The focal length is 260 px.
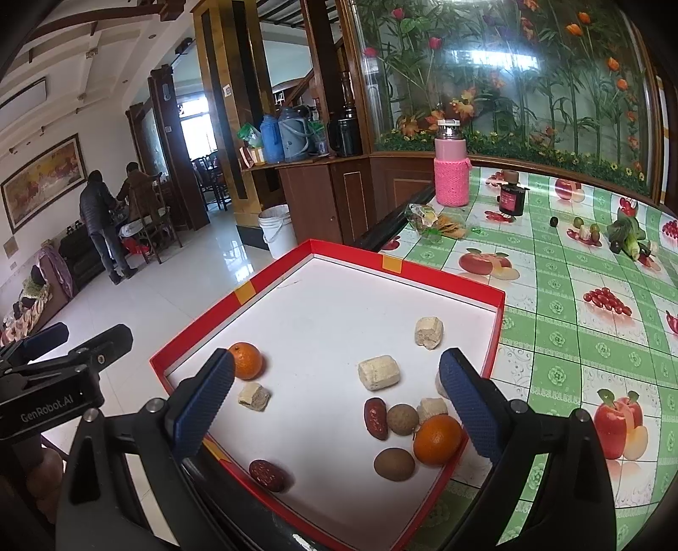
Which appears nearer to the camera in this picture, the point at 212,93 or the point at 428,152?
the point at 428,152

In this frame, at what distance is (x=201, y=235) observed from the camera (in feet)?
9.786

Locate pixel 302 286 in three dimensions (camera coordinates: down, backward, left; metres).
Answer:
(0.009, -0.316, 0.041)

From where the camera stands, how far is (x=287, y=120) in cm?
136.0

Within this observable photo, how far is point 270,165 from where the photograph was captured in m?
1.632

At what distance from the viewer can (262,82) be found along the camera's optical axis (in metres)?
1.642

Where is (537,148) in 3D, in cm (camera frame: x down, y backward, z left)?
(-65.9, -89.4, -101.6)

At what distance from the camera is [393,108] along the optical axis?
1.227 meters

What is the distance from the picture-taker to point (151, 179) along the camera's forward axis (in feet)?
7.295

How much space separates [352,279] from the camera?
1.040 ft

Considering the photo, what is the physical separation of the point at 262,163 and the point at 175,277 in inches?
53.21

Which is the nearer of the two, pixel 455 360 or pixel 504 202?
pixel 455 360

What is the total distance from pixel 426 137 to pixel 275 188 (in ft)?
4.339

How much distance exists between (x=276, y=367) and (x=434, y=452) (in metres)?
0.152

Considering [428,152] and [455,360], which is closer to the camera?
[455,360]

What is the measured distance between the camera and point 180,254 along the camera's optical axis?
2.575 metres

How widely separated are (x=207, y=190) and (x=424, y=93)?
12.542ft

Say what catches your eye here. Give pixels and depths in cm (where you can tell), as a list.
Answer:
- green fruit-print cloth [571, 331]
- pink bottle [451, 169]: 45.6 cm
- snack bag [432, 223]: 36.7 cm
- dark jar [512, 198]: 42.1 cm
- white floor [224, 256]: 229.0 cm
